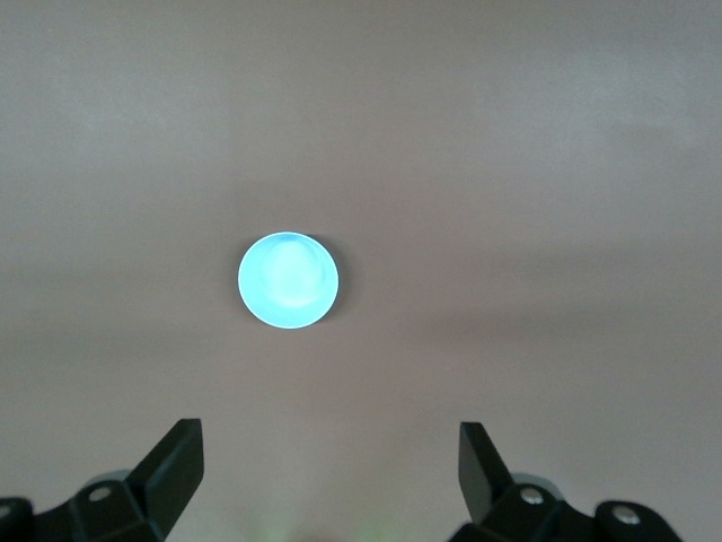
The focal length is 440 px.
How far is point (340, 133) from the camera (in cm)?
52.8
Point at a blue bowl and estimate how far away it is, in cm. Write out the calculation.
Position in the image: (287, 271)
Edge pixels: (238, 280), (337, 280)
Size in the image = 337 - 238 = 99 px
True size ~ 12.2 cm
Depth = focal length * true size / size in the image = 440 * 12.2 / 99 = 54.2 cm
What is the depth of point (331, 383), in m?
0.607
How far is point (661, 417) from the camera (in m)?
0.638
